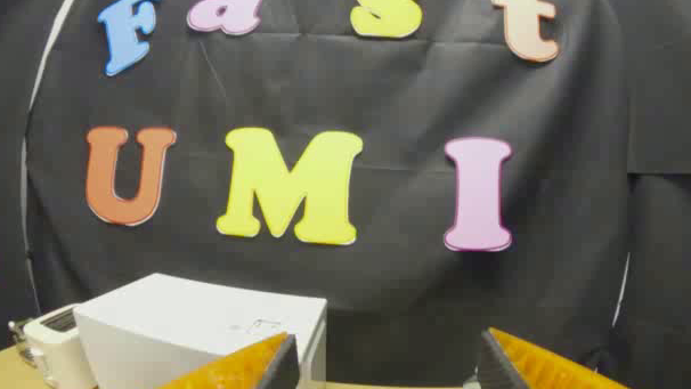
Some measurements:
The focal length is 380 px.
[request] Between the surface at column 453, row 116 and the surface at column 481, row 165, how far is it? Roughly is fine.
[reply] About 6 inches.
[request] Tell me the distance from the viewpoint to the surface at column 186, row 144. Roughly is fine.
[reply] About 35 inches.
[request] Let me know the depth of the surface at column 416, row 325. Roughly is fine.
[reply] About 34 inches.
[request] camera to the surface at column 480, row 132 distance pls
Roughly is fine.
[reply] About 34 inches.
[request] Compute the norm of the vector from the surface at column 480, row 132 to the surface at column 171, row 283. Roughly is fine.
[reply] About 33 inches.
[request] the surface at column 453, row 116 or the surface at column 171, row 283 nearer to camera
[reply] The surface at column 171, row 283.
